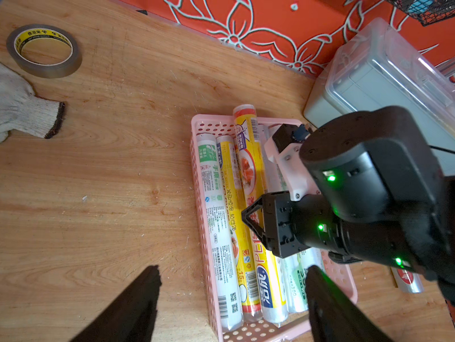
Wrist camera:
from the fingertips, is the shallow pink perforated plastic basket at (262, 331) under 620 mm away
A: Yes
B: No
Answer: A
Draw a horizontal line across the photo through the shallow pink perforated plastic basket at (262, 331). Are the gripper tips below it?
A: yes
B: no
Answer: B
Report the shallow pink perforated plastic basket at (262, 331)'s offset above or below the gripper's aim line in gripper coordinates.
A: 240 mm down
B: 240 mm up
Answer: A
